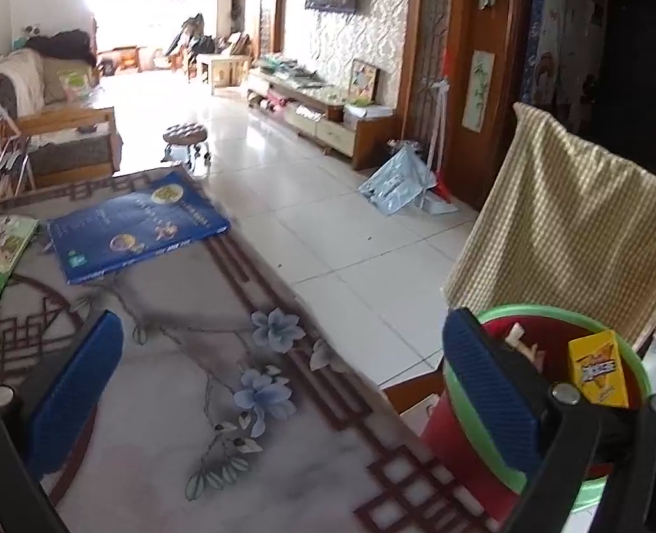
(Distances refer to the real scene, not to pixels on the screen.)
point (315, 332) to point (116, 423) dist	226 millimetres.
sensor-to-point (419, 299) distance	1625 millimetres.
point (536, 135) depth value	561 millimetres.
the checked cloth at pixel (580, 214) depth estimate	540 millimetres.
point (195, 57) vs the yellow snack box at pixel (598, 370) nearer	The yellow snack box at pixel (598, 370).
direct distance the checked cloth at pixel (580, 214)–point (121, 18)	5316 millimetres.
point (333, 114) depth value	2671 millimetres.
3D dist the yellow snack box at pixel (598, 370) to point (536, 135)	405 millimetres.
